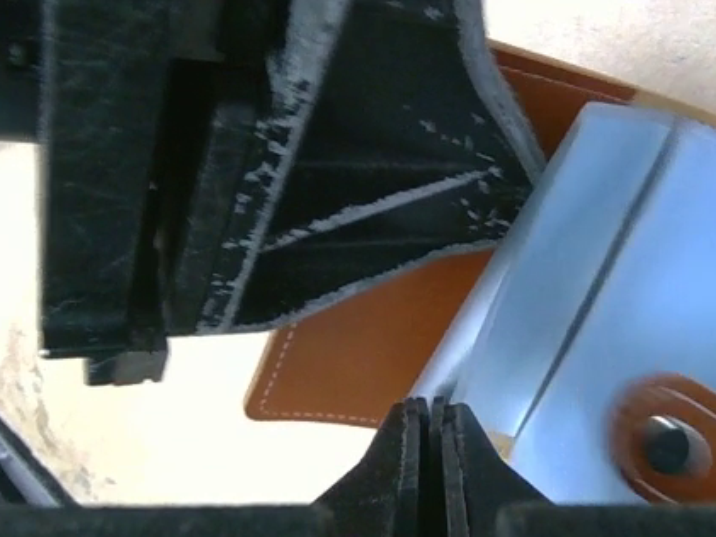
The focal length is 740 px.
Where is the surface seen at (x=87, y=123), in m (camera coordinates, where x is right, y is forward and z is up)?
(-0.026, 0.075, 0.014)

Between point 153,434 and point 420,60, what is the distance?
0.244 meters

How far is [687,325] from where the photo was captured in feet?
0.396

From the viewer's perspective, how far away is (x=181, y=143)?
0.090 m

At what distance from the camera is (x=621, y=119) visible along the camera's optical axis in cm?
12.3

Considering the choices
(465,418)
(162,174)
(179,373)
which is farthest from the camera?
(179,373)

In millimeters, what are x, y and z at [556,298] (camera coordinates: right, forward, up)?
(35, 126, -5)

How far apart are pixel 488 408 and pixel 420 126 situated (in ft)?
0.167

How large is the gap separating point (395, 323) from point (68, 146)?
0.097 metres

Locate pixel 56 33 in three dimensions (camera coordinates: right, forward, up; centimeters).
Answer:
(-2.6, 6.6, 2.0)

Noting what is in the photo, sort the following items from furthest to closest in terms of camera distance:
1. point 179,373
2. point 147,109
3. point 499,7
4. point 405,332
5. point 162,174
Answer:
1. point 179,373
2. point 499,7
3. point 405,332
4. point 162,174
5. point 147,109

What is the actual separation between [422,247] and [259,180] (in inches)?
1.99

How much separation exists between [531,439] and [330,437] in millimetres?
130

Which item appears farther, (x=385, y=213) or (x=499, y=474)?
(x=385, y=213)

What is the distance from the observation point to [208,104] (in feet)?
0.274

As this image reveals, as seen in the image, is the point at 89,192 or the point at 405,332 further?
the point at 405,332

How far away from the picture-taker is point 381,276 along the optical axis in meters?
0.136

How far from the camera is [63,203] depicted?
0.083m

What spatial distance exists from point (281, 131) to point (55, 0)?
0.101 feet

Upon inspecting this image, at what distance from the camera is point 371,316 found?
162 mm

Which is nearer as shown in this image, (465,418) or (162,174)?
(162,174)

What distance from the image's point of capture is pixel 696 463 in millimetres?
109

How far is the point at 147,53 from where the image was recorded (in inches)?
2.75
